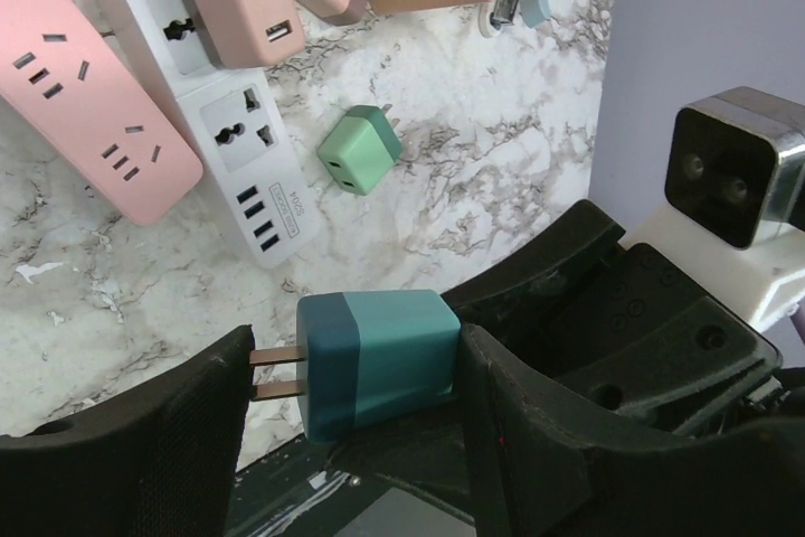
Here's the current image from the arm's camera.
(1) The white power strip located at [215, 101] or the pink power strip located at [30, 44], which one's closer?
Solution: the pink power strip
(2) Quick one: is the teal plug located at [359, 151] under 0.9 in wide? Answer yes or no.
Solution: no
